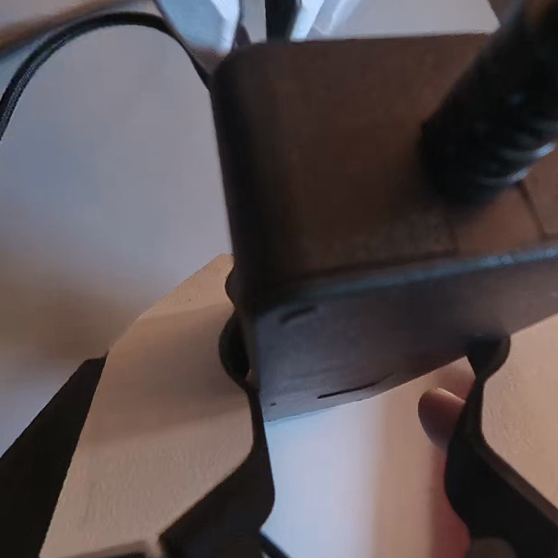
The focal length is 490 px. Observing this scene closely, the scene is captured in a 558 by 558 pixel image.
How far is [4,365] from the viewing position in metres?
0.175

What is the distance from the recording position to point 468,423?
0.072 metres

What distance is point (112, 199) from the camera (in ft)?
0.695

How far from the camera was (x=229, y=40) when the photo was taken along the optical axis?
0.130 meters

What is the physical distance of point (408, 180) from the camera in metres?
0.049

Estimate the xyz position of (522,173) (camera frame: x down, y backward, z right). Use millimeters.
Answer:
(-11, -46, 25)

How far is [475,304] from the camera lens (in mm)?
59

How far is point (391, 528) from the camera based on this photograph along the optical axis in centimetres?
19.3

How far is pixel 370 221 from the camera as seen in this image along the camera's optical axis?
0.047 metres

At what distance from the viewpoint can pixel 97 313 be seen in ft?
0.628
